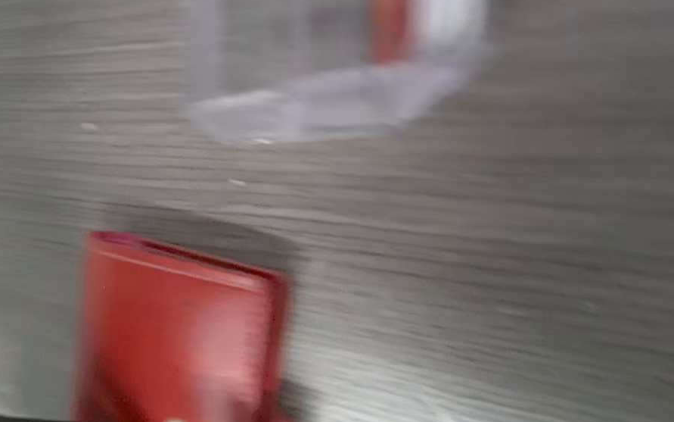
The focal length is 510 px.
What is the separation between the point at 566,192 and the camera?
0.451ft

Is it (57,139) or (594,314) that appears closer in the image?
(594,314)

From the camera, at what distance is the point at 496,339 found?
0.143 metres

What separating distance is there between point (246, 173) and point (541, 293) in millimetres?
87

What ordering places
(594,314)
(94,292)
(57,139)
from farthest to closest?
(57,139) → (94,292) → (594,314)

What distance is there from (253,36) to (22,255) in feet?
0.424

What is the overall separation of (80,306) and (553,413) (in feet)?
0.516

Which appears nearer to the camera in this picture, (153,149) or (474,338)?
(474,338)

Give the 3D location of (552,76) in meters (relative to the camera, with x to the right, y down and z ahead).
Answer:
(0.051, -0.031, 0.138)

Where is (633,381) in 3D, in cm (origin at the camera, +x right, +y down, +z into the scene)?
(6.6, 3.7, 13.5)

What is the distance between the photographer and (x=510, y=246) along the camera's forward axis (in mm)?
141

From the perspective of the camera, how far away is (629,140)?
134 millimetres

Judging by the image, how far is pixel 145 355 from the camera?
15.7cm

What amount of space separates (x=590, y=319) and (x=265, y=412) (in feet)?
0.290

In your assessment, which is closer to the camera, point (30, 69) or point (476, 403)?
point (476, 403)

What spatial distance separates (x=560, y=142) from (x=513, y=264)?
30mm

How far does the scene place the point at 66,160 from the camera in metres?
0.184

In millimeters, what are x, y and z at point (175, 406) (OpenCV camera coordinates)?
(-52, 58, 154)

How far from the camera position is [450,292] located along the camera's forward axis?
0.477 feet

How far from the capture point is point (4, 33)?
19.2cm

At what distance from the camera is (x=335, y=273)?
0.154 m

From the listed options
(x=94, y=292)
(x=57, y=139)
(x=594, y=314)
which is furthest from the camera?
(x=57, y=139)

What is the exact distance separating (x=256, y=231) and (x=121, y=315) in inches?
2.07
